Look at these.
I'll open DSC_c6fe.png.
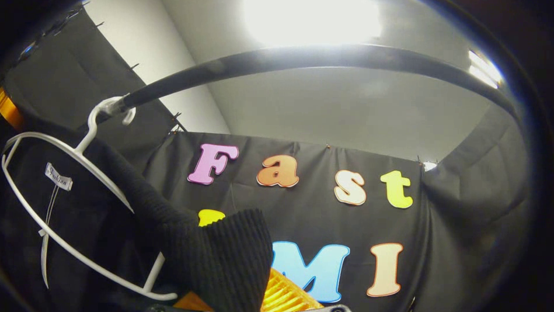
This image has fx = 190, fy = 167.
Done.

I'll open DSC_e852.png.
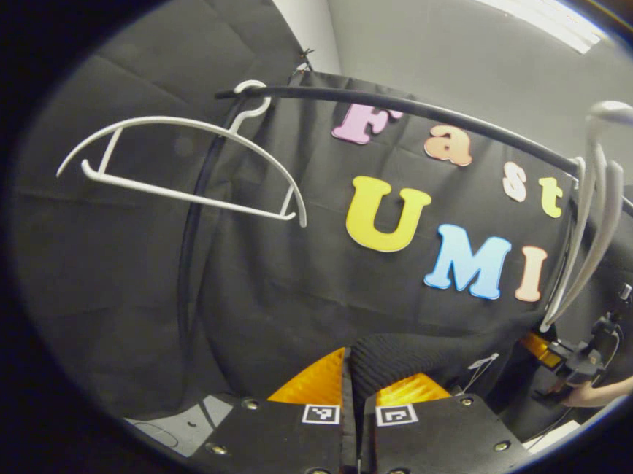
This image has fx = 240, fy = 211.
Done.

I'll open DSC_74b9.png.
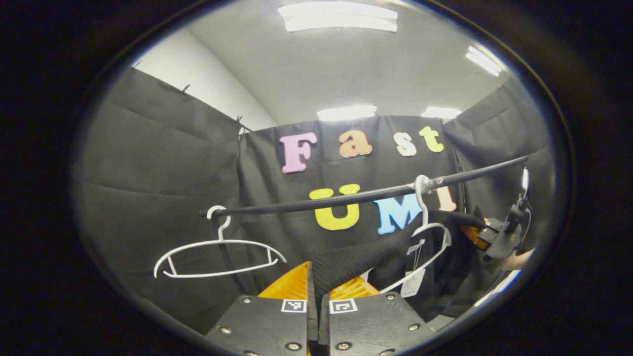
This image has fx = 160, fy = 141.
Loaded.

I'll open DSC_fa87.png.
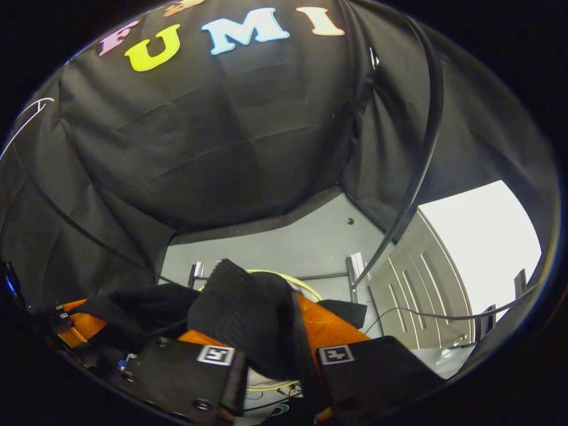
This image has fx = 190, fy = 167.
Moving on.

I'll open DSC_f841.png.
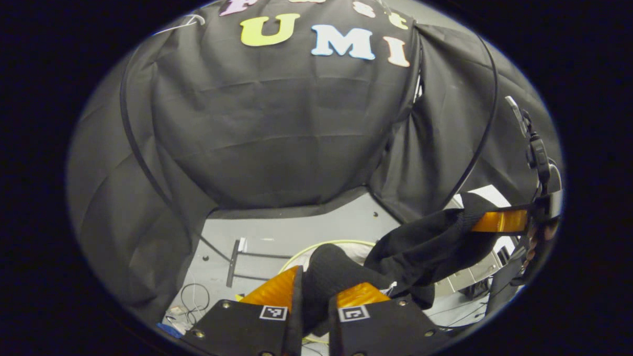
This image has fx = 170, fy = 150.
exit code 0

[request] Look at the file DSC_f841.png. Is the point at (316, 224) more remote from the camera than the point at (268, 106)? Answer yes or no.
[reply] yes
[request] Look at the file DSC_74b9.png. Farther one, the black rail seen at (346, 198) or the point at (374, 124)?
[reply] The point at (374, 124) sits farther back.
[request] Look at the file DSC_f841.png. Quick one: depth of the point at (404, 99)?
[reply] About 0.97 meters.
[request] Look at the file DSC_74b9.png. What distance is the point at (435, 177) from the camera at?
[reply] 1.00 meters, roughly.
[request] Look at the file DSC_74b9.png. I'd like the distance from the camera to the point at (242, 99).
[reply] Somewhere near 1.50 meters.
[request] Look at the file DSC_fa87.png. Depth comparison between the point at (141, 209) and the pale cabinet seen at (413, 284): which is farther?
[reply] The point at (141, 209) is the more distant one.
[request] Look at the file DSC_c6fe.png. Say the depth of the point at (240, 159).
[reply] The depth is 1.23 meters.
